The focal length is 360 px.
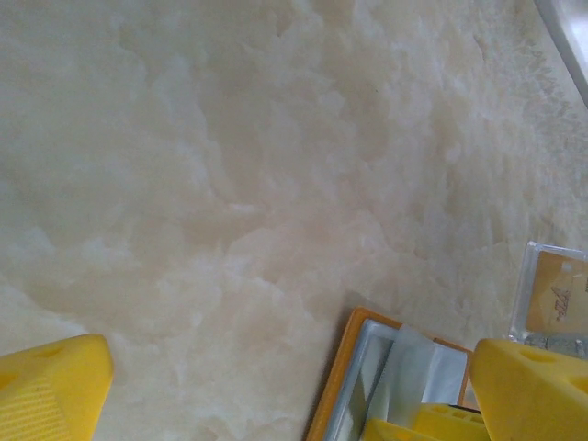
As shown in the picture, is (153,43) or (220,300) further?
(220,300)

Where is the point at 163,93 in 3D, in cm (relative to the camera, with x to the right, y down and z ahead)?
(-5.2, -5.5, 15.2)

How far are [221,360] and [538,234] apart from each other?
38.9cm

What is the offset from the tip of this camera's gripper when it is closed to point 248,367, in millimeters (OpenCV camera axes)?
(-20, 37, 86)

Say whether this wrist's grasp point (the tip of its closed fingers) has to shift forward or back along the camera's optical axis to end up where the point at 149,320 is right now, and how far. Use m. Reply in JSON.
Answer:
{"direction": "forward", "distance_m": 0.057}

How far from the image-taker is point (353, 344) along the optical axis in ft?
0.681

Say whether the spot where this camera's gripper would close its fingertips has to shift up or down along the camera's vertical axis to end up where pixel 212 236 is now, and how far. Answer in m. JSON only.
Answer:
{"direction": "up", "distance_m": 0.028}

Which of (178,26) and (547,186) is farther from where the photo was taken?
(547,186)

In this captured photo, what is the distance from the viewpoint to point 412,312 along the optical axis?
0.855 feet

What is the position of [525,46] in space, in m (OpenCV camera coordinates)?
(0.242, -0.181, 0.365)

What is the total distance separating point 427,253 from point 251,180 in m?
0.159

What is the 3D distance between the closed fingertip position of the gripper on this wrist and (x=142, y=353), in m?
0.085

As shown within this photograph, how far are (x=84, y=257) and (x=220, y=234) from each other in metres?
0.057

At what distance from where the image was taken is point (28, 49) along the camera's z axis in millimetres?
124

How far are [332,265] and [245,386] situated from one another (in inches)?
3.17

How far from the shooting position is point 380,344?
0.706 feet

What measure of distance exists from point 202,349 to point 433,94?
239 millimetres

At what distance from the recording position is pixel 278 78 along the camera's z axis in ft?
0.612

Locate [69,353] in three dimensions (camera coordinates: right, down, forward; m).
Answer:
(-0.048, 0.028, 0.078)

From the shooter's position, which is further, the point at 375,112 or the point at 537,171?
the point at 537,171

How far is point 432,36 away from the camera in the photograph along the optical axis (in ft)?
0.877

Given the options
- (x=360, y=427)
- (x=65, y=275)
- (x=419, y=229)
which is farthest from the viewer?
(x=419, y=229)

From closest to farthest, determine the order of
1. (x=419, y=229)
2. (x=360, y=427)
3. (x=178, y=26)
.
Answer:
(x=178, y=26)
(x=360, y=427)
(x=419, y=229)

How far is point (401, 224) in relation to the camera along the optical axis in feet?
0.822

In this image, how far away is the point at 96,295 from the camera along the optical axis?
0.138 meters

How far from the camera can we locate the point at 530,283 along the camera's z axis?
1.220 feet

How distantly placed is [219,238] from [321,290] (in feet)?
0.234
